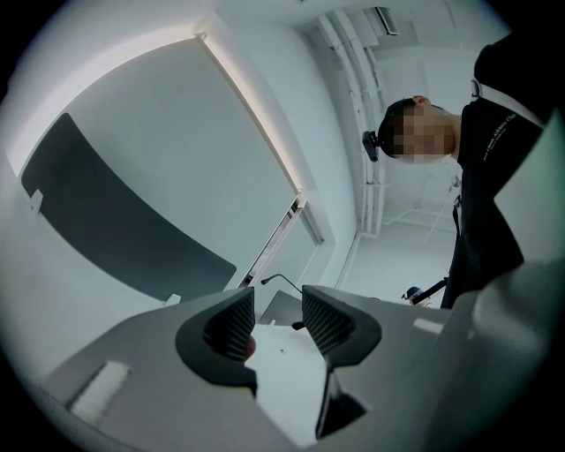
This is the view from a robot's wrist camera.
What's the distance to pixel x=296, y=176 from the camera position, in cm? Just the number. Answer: 101.4
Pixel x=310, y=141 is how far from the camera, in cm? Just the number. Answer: 86.6
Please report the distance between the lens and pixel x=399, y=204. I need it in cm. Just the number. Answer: 213.5
